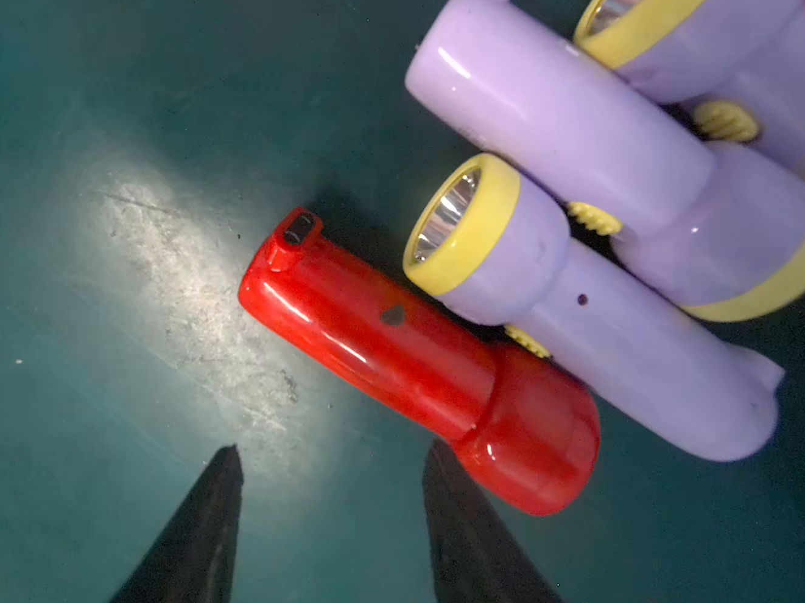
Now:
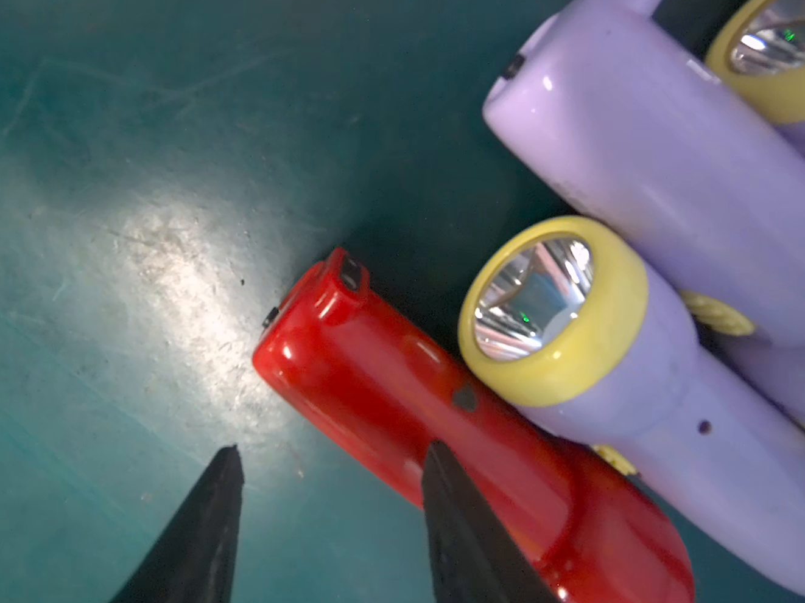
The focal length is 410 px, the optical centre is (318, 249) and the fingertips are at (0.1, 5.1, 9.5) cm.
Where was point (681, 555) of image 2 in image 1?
[587, 413]
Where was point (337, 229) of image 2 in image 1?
[309, 188]
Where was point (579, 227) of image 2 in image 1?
[479, 160]
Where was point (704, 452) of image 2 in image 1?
[590, 323]
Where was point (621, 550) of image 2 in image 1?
[536, 409]
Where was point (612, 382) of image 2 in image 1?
[494, 260]
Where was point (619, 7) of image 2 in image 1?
out of view
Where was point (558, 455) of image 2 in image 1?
[484, 347]
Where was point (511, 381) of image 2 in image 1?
[428, 277]
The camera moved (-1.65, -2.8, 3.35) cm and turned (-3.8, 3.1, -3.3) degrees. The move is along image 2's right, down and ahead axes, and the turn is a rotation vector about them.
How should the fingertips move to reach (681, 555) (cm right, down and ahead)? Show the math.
Match in image 1: (587, 413)
Lens distortion: small
Without the rotation = (587, 413) rotated by (3.8, -3.1, 3.3) degrees = (542, 391)
Shift in y = 391 - 555 = -164 px
Pixels from centre = 391 - 249 = 142 px
Depth = (focal length × move down - pixels from centre × move ahead) / shift = (410 × (-2.8) - 142 × 3.35) / (-164) = (-1148 - 475.7) / (-164) = -1623.7 / (-164) = 9.9 cm
Right of the camera ≈ 8.8 cm
Down from the camera ≈ 7.0 cm
Offset = (right, down, depth) - fingertips = (8.8, 7.0, 9.9) - (0.1, 5.1, 9.5) = (8.7, 1.9, 0.4) cm
Between the fingers? no
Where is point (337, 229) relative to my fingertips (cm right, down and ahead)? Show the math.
Match in image 1: (309, 188)
Lens distortion: small
Without the rotation = (309, 188) rotated by (3.8, -3.1, 3.3) degrees = (291, 159)
Shift in y = 159 - 229 = -70 px
Pixels from centre = 159 - 249 = -90 px
Depth = (focal length × move down - pixels from centre × move ahead) / shift = (410 × (-2.8) - (-90) × 3.35) / (-70) = (-1148 - (-301.5)) / (-70) = -846.5 / (-70) = 12.1 cm
Right of the camera = (x - centre x) × depth / focal length = (337 - 318) × 12.1 / 410 = 0.6 cm
Down from the camera = (y - centre y) × depth / focal length = (229 - 249) × 12.1 / 410 = -0.6 cm
Offset = (right, down, depth) - fingertips = (0.6, -0.6, 12.1) - (0.1, 5.1, 9.5) = (0.5, -5.7, 2.6) cm
Between the fingers? no
